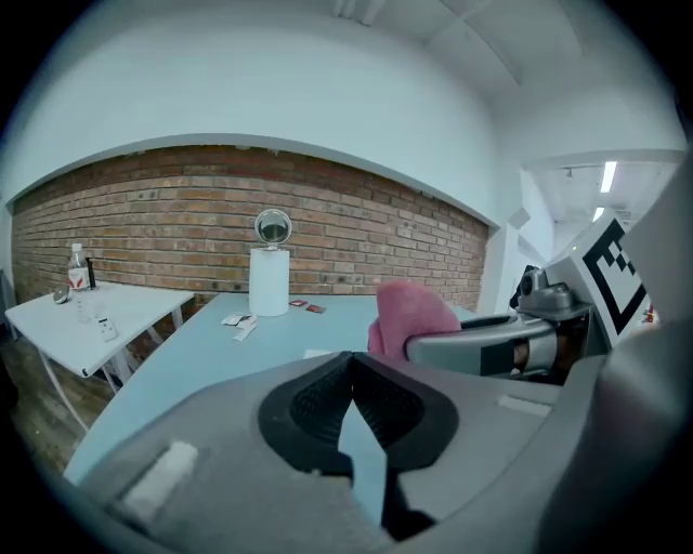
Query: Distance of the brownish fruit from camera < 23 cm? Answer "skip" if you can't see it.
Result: skip
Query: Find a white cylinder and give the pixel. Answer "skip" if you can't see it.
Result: (x=266, y=284)
